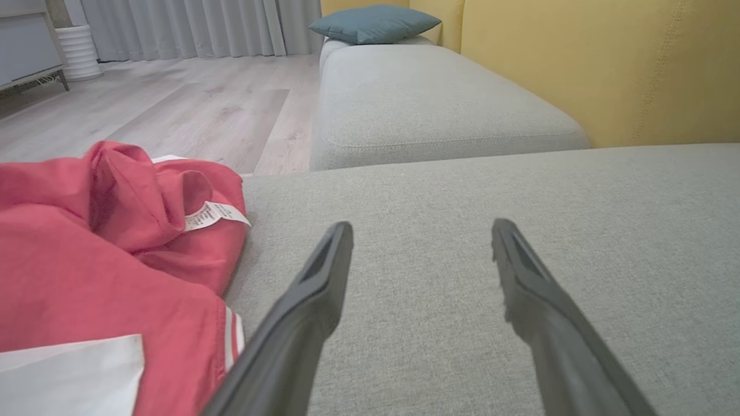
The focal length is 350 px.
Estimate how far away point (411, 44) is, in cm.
169.4
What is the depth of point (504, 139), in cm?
67.5
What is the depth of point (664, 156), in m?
0.49
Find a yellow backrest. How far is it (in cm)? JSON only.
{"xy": [637, 30], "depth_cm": 63.6}
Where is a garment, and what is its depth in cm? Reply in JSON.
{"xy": [83, 265], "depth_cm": 20.1}
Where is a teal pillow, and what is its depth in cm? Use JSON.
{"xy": [382, 23], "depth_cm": 160.7}
